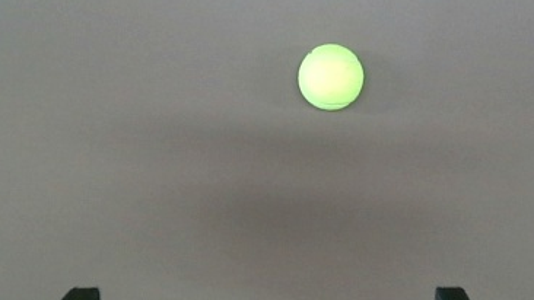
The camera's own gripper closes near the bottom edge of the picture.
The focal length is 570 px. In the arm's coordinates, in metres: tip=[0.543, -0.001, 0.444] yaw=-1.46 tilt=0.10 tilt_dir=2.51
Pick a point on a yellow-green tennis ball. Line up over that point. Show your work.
Yellow-green tennis ball: pixel (329, 70)
Where the gripper would land: (324, 81)
Gap right in the picture ≈ 0.004 m
Gap up in the picture ≈ 0.011 m
Picture right, in the arm's axes = (cos(yaw), sin(yaw)) = (cos(-1.46), sin(-1.46)) = (0.111, -0.994)
Picture up, in the arm's axes = (-sin(yaw), cos(yaw)) = (0.994, 0.111)
Move = gap right × picture right + gap up × picture up = 0.004 × (0.111, -0.994) + 0.011 × (0.994, 0.111) = (0.011, -0.003) m
New position = tip + move = (0.543, -0.001) + (0.011, -0.003) = (0.554, -0.004) m
Length of the move = √(0.011² + (-0.003)²) = 0.011 m
Lined up to begin with (within 0.02 m)? 0.011 < 0.02, so yes
